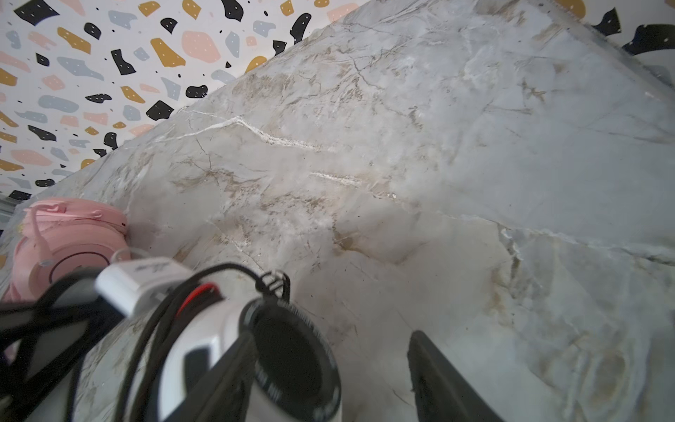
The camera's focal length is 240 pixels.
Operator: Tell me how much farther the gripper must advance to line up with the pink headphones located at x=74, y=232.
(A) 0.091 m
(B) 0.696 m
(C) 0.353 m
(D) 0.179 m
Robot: D
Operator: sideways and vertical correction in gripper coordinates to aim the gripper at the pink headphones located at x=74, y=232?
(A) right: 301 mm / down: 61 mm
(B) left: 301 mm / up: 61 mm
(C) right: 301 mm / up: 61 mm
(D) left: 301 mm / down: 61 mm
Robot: D
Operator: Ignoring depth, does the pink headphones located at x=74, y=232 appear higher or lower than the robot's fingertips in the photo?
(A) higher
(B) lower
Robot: A
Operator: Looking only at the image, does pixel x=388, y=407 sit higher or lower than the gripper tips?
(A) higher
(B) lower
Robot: B
